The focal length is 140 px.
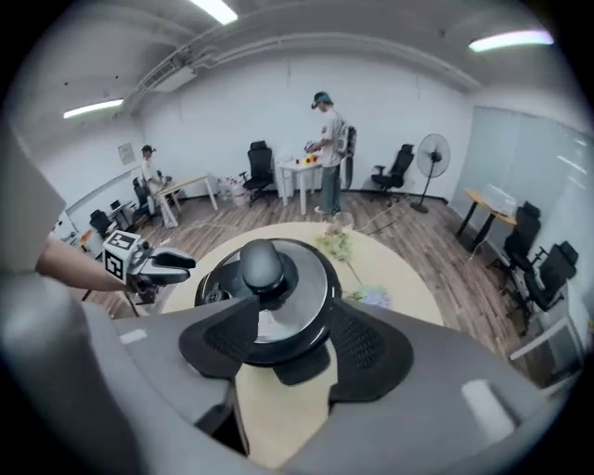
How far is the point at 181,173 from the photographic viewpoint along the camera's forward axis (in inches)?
123.84

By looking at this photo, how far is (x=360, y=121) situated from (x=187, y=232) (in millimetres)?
3882

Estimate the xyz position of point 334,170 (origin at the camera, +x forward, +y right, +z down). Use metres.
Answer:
(1.819, 0.529, -0.865)

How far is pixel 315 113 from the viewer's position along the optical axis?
2140 millimetres

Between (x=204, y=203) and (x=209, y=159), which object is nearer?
(x=209, y=159)

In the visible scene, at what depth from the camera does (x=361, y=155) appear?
249.2 cm

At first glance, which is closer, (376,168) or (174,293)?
(174,293)

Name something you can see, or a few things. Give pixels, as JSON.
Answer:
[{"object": "black knob", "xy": [262, 264]}]

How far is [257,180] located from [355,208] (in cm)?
200.1

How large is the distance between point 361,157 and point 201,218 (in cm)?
356.6

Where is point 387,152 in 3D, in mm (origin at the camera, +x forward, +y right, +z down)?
(2348, 1866, -1637)

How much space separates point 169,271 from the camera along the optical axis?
216 mm

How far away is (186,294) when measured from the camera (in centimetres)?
44.7

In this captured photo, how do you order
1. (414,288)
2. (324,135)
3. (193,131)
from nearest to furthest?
1. (414,288)
2. (324,135)
3. (193,131)

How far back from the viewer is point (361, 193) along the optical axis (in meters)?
2.96

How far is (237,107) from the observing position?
2.16m

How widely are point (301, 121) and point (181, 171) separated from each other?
344.8cm

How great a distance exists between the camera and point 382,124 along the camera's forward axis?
2.04 metres
